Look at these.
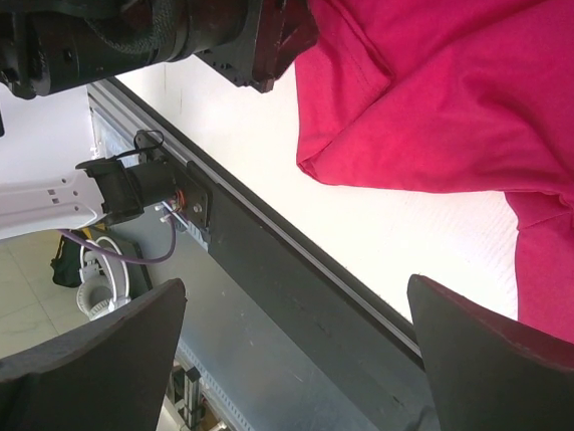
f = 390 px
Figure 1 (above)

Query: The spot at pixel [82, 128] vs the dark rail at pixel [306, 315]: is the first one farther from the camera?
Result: Yes.
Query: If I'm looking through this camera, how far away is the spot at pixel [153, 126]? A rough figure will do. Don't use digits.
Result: Sixty-one centimetres.
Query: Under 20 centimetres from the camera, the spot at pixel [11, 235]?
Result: No.
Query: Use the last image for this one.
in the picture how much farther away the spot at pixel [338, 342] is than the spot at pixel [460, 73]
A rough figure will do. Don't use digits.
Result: Twenty centimetres.
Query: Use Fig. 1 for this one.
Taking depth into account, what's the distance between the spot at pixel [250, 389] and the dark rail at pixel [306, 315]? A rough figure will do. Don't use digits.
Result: Twenty-nine centimetres.
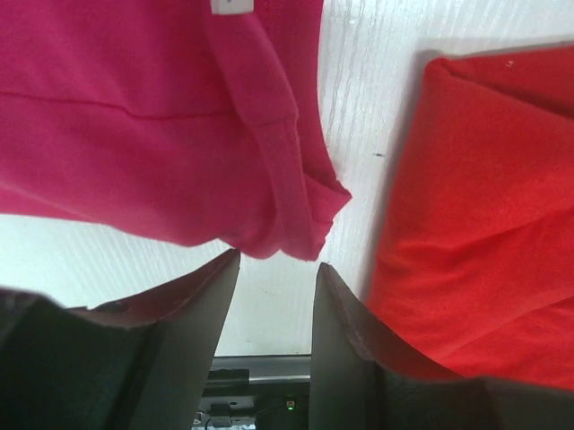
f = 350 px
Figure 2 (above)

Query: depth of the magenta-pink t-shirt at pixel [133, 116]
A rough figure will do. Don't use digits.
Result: Twelve centimetres.
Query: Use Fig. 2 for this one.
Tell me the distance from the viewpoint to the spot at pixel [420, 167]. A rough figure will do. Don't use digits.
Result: Thirteen centimetres.
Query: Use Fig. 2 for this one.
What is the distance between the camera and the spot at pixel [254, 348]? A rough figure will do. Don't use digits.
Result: Twenty-five centimetres.
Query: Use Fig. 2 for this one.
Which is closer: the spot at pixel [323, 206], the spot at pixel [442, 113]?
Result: The spot at pixel [442, 113].
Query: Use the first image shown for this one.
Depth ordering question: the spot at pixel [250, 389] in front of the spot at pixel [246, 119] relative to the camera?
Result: No.
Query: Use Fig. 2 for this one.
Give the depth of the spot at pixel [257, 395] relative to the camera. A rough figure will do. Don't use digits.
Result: Twenty-nine centimetres.
